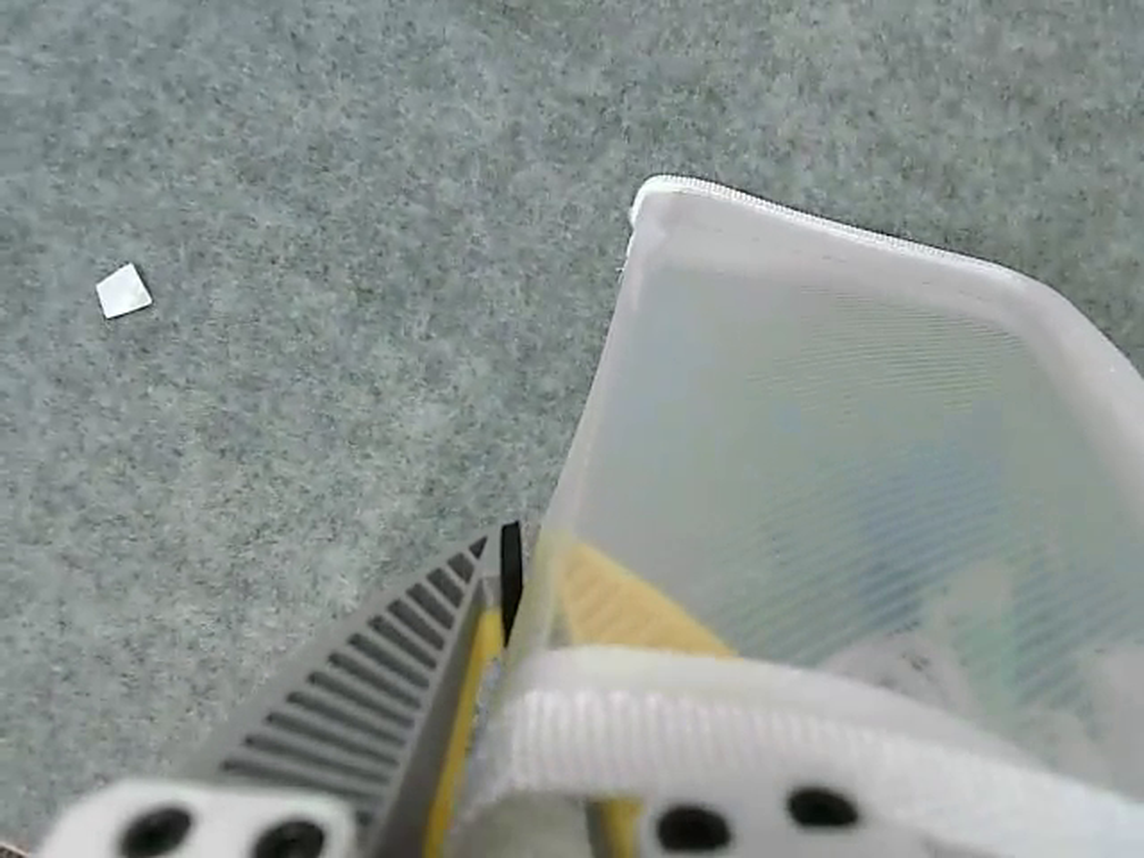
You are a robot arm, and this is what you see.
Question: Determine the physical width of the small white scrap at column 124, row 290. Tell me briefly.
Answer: Something like 1.5 centimeters.

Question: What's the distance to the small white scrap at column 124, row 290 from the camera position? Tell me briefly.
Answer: Depth: 23.0 centimeters.

